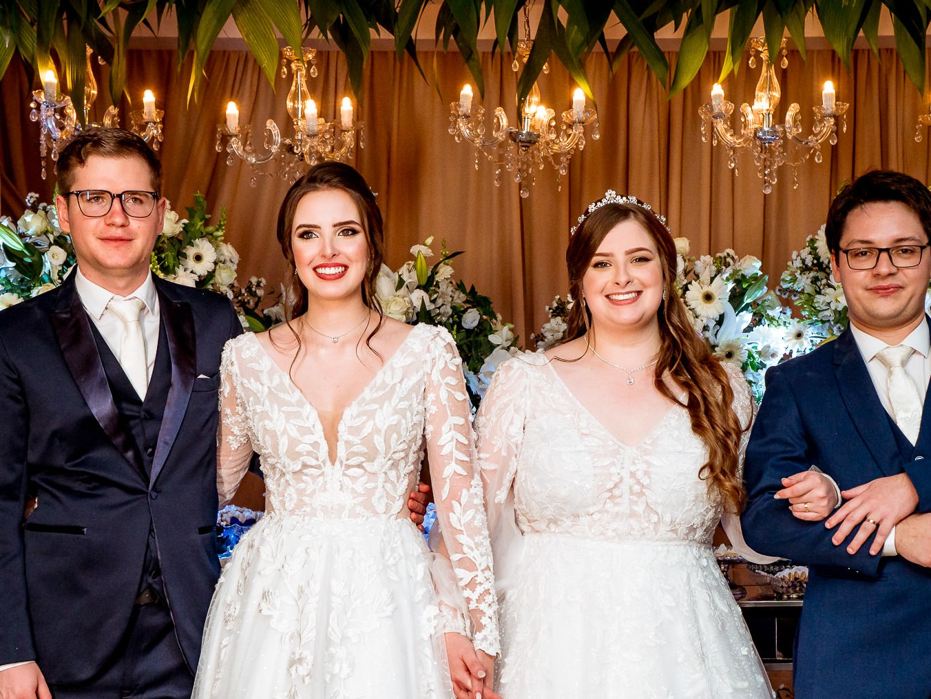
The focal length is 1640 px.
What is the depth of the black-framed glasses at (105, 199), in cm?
272.7
